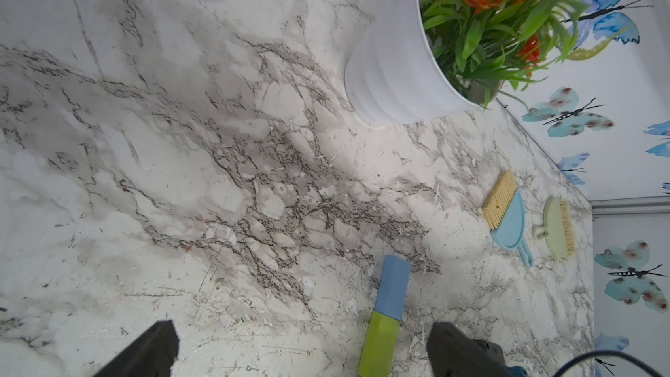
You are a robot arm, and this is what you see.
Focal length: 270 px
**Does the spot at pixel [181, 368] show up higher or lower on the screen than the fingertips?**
Lower.

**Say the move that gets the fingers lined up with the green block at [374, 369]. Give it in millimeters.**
Right 74 millimeters and down 188 millimeters.

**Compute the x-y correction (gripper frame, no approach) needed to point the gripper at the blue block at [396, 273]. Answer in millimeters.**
Right 106 millimeters and down 131 millimeters.

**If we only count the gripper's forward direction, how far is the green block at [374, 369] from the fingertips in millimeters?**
96 millimeters.

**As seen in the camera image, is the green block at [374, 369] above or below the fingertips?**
Below.

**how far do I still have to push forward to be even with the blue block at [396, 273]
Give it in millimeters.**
159 millimeters.

